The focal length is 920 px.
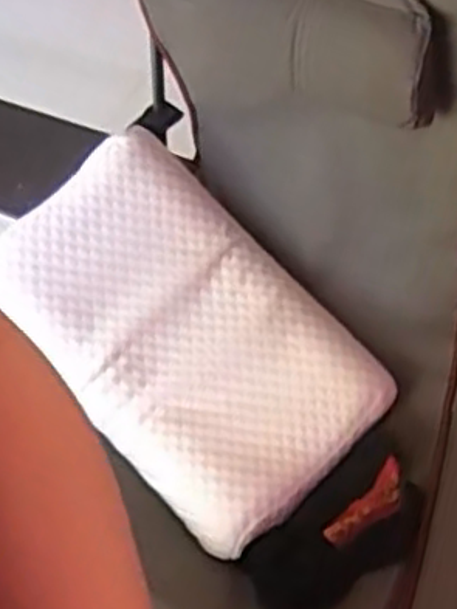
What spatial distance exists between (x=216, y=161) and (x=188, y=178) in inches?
1.78

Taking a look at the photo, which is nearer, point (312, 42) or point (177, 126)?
point (312, 42)

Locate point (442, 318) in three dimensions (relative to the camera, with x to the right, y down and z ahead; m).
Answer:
(0.263, 0.018, 1.139)

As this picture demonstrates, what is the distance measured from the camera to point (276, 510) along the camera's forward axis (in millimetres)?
1096

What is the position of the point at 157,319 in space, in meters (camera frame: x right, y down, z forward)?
(-0.085, 0.016, 1.159)

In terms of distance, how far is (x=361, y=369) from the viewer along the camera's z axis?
1.14 metres

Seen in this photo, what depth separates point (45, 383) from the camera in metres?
0.37

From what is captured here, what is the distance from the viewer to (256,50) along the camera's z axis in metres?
1.01

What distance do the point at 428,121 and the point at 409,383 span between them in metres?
0.40

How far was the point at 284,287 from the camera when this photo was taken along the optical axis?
1178 millimetres

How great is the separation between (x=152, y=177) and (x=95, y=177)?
69mm

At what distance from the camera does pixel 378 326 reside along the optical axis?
120.4cm

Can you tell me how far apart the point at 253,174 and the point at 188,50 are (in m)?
0.18

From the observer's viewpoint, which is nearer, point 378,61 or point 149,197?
point 378,61

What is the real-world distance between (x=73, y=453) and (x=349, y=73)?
2.208 ft

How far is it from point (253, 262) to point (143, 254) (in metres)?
0.14

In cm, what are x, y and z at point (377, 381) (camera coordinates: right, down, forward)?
(18.0, 9.2, 113.2)

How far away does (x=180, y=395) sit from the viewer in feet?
3.75

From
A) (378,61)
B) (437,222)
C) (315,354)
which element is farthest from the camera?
(315,354)

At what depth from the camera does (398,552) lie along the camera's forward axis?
1059 millimetres

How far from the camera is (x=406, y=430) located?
1151mm

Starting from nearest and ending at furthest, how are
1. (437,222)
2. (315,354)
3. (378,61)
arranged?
(378,61)
(437,222)
(315,354)
